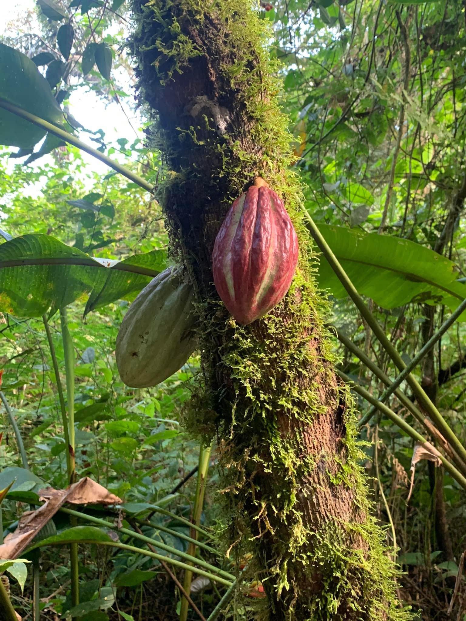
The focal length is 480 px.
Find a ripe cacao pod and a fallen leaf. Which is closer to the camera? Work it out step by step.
Ripe cacao pod: pixel (254, 255), depth ≈ 56.5 cm
Fallen leaf: pixel (422, 455), depth ≈ 79.9 cm
Compare the depths: 56.5 < 79.9
Closer to the camera: ripe cacao pod
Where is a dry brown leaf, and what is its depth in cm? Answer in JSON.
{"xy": [82, 494], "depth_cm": 79.7}
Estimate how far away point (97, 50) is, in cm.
109.4
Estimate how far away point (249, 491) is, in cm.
57.2
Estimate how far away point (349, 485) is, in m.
0.589
